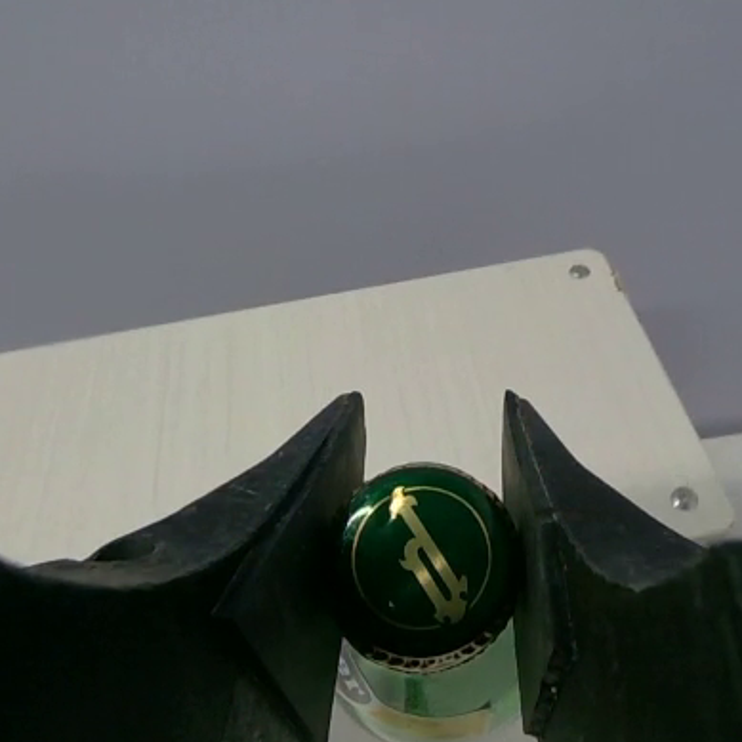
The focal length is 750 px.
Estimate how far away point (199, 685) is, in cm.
6.0
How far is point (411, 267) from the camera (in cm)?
57.2
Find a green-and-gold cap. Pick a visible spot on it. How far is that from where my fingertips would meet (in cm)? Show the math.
Where the fingertips would meet: pixel (431, 413), depth ≈ 14.9 cm
Green-and-gold cap: pixel (428, 561), depth ≈ 10.7 cm
Forward = object depth − fingertip depth = 10.7 − 14.9 = -4.2 cm
Right of the fingertips ≈ 0.1 cm
Down from the fingertips ≈ 1.6 cm
Straight-line distance = √(forward² + right² + down²) = √((-4.2)² + 0.1² + 1.6²) = 4.5 cm
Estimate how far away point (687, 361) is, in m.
0.696
